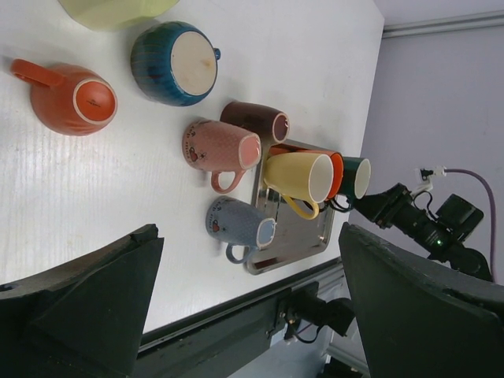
If the pink flowered mug located at 217,147 and the orange mug located at 74,101 are sorted by x with reverse=True, which ends up last, the orange mug located at 74,101 or the pink flowered mug located at 217,147?
[A] the orange mug
[B] the pink flowered mug

A

Which way should the wrist camera pan, left or right, to push the orange mug located at 74,101 out of the image soonest?
[A] left
[B] right

B

Scanning upward from the bottom edge of the image, which of the pink flowered mug located at 217,147 or the blue cup located at 174,57 do you hit first?
[A] the pink flowered mug
[B] the blue cup

A

Suppose the blue cup located at 174,57 and the brown mug located at 261,120 swapped spots. In the image, which side of the blue cup located at 174,57 would the brown mug located at 261,120 then be on: left or right?
[A] right
[B] left

B

